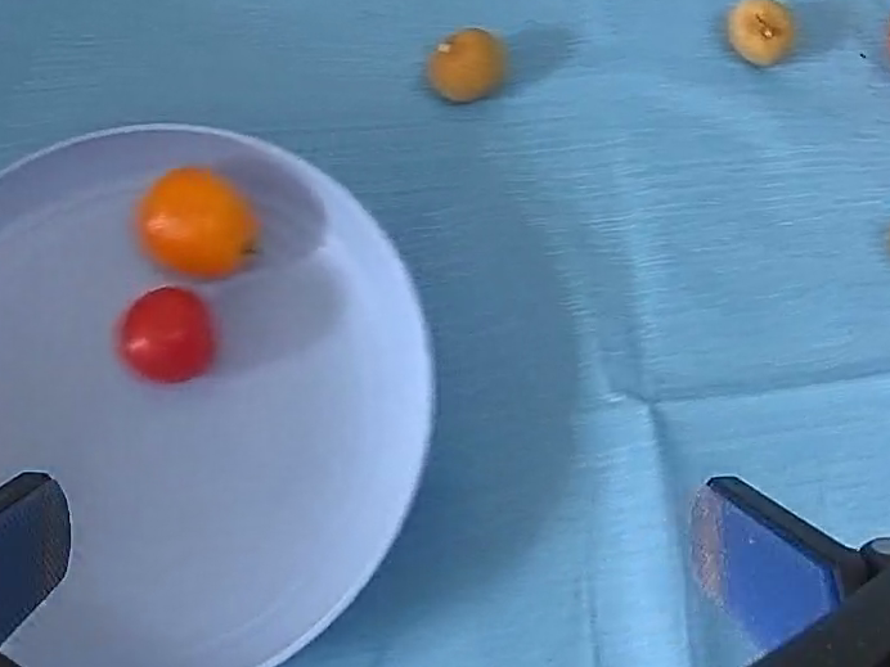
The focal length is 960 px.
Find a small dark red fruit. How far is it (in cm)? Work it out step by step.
Location: (166, 337)
Edges: (116, 335), (215, 335)
Size in pixels = 215 - 116 = 99 px
Real size ~ 3.1 cm
Distance from the camera = focal length * real size / size in pixels = 960 * 3.1 / 99 = 30.1 cm
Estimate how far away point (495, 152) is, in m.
0.336
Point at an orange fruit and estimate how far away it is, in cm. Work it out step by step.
Location: (194, 221)
Edges: (143, 197), (252, 251)
Size in pixels = sqrt((252 - 143)**2 + (251 - 197)**2) = 122 px
Real size ~ 4.0 cm
Distance from the camera = focal length * real size / size in pixels = 960 * 4.0 / 122 = 31.5 cm
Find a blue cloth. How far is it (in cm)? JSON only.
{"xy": [659, 279], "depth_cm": 30.5}
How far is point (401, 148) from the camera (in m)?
0.340
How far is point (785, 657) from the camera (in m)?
0.073
